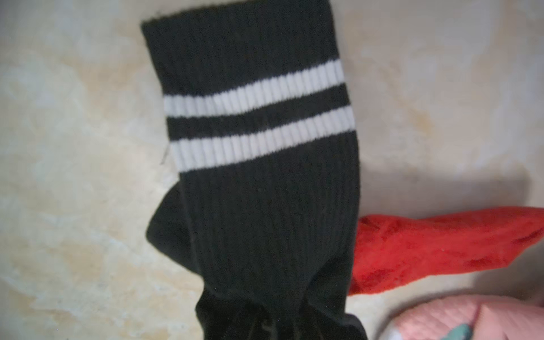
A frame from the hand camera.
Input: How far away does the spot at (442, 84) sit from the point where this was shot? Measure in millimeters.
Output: Around 94 millimeters.
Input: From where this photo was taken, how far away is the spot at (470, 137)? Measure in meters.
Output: 0.103 meters.
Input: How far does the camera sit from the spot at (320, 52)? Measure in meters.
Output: 0.084 meters.
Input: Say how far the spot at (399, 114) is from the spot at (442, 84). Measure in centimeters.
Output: That's roughly 2.4 centimeters.
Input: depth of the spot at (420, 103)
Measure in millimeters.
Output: Roughly 96 millimeters.
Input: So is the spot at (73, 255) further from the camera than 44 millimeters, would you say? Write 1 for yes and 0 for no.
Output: 1
